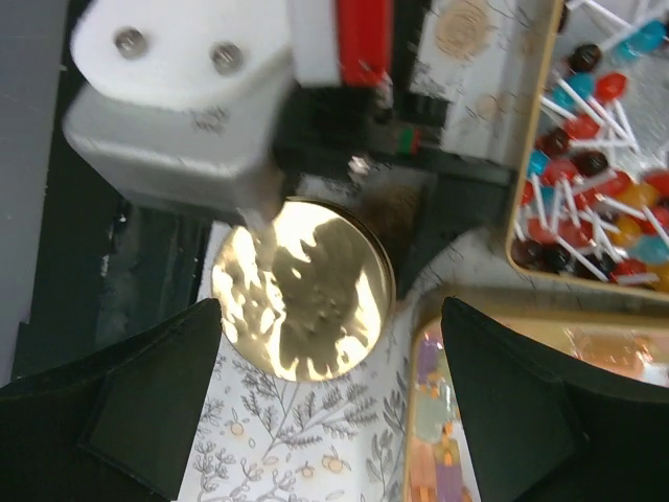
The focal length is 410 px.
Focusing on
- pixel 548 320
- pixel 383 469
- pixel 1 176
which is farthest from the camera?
pixel 1 176

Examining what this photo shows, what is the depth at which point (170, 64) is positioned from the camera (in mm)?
75

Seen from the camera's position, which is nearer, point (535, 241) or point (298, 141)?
point (298, 141)

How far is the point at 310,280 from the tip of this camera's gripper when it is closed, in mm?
32

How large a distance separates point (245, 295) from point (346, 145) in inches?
4.94

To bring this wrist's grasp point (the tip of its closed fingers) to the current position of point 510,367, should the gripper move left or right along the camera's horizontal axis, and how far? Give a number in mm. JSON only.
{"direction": "right", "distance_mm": 41}

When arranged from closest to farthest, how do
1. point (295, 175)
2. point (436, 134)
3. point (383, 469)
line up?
point (295, 175) < point (436, 134) < point (383, 469)

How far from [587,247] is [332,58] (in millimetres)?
193

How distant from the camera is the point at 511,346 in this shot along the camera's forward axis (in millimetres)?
97

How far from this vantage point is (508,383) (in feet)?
0.305

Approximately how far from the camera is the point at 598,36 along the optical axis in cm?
20.1

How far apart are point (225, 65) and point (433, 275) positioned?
18.5cm

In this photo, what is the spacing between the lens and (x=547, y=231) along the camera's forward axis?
0.205 m

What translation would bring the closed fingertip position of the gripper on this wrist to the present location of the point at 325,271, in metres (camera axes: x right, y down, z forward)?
(-0.003, -0.012, 0.028)

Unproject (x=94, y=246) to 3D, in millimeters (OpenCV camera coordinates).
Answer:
(-163, -6, 276)

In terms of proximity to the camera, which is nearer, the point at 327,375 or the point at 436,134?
the point at 436,134

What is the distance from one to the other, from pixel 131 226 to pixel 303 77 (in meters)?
0.244

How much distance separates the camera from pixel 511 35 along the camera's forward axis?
210mm

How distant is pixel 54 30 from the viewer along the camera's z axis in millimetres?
260

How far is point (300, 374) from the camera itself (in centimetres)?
18.5

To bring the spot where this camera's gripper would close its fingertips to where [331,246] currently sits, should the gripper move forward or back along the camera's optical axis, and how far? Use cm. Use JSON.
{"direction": "forward", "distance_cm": 2.7}

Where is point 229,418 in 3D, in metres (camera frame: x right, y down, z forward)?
(-0.071, 0.110, 0.275)

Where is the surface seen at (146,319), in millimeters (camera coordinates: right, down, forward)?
(-128, 44, 279)

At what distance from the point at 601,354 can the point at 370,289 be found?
0.135 meters

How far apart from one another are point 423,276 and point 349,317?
0.075 m

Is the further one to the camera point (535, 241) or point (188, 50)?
point (535, 241)

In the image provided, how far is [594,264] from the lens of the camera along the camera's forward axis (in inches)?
7.99
